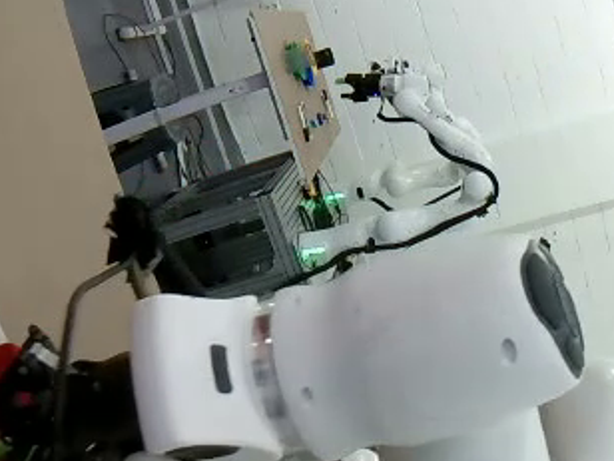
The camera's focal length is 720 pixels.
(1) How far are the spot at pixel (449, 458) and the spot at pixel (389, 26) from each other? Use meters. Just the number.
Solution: 3.650
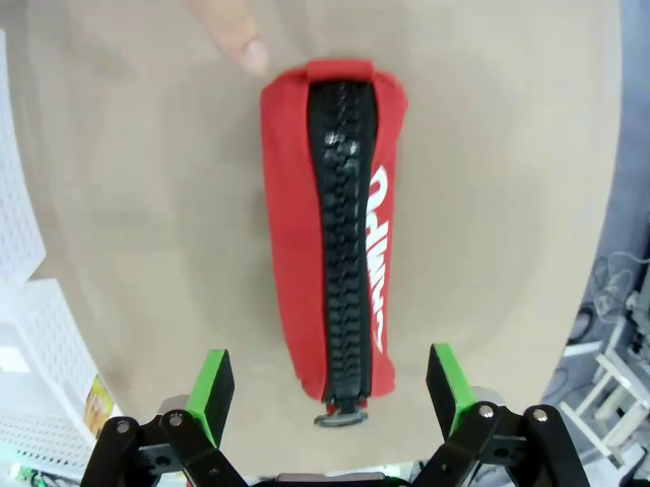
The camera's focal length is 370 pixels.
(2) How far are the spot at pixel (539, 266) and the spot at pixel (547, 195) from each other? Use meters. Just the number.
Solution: 0.067
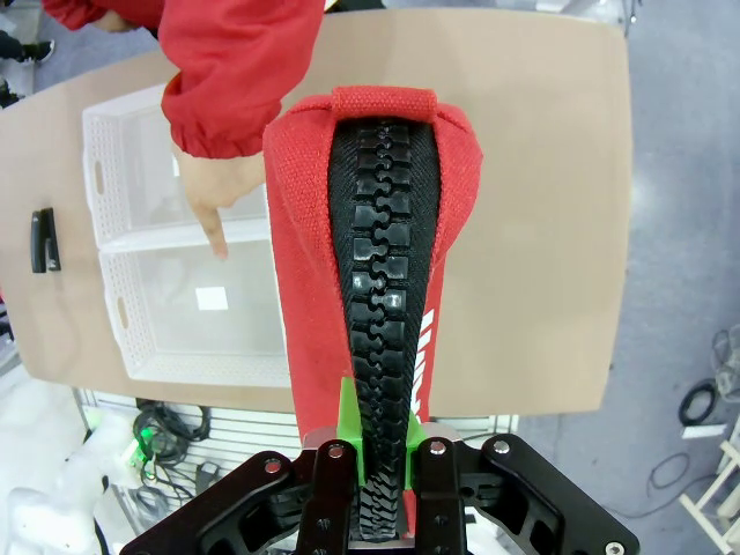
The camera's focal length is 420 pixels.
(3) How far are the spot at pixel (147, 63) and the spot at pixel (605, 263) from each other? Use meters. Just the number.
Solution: 0.743
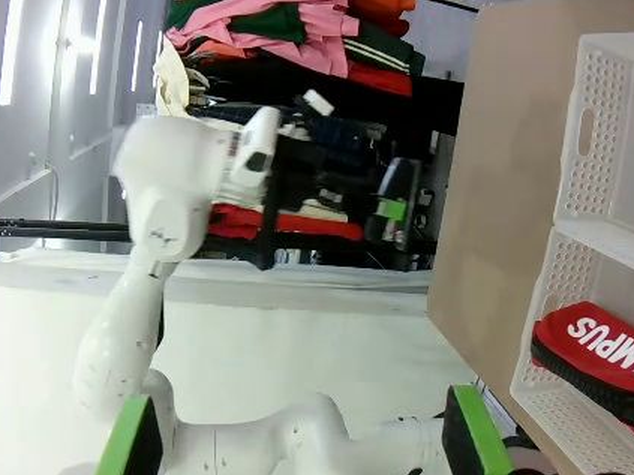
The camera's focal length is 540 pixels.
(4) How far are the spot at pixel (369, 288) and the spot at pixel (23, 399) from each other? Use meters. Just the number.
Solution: 1.458
